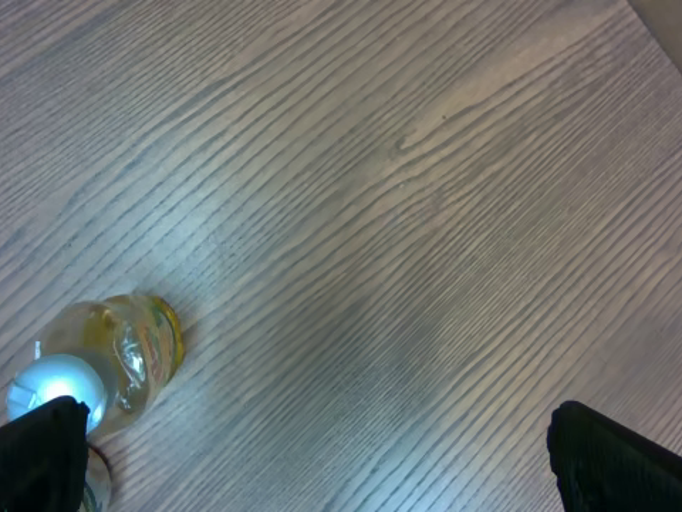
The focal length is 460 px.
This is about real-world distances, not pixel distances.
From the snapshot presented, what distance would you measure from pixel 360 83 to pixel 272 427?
0.26 m

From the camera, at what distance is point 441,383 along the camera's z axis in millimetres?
354

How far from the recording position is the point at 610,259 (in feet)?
1.28

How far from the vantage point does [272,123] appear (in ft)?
1.11

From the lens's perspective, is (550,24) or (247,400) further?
(550,24)

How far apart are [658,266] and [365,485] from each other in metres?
0.31

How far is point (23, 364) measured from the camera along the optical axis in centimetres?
29.4

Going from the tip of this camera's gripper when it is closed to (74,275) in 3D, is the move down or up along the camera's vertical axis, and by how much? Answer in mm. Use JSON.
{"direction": "up", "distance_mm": 22}

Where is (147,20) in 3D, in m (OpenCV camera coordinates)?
(-0.138, -0.168, 0.322)

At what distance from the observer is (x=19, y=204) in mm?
299

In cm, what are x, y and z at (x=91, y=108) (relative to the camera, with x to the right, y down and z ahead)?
(-17.2, -10.1, 31.1)

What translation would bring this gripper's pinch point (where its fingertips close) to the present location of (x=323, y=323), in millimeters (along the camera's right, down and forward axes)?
(-11, 15, 242)

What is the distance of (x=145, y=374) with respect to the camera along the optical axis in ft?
0.70

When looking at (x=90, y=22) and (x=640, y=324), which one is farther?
(x=640, y=324)

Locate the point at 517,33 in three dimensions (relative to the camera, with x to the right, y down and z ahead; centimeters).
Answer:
(14.7, -18.5, 38.3)

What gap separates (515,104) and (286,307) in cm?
24.8

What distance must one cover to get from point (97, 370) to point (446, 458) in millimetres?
277

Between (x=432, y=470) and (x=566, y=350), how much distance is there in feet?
0.47

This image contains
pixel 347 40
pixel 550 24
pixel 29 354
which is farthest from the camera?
pixel 550 24

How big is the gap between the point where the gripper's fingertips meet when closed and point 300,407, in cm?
24.9

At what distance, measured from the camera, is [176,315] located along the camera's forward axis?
0.32 metres

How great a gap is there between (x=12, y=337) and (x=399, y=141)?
30.3 centimetres

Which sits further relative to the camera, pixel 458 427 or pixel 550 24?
pixel 550 24

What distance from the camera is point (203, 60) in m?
0.33

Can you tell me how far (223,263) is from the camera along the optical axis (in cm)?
32.5

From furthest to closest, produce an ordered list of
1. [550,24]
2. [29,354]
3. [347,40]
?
1. [550,24]
2. [347,40]
3. [29,354]

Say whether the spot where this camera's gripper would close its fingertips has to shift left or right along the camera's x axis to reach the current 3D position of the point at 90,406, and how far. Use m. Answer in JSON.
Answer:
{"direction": "left", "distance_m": 0.084}
